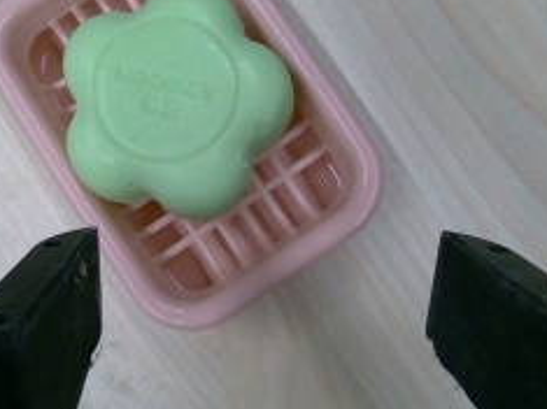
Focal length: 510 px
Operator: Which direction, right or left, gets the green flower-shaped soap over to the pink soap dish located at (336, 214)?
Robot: Right
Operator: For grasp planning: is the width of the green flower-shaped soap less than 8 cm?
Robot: Yes
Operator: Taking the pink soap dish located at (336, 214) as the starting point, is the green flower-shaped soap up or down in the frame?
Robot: Up
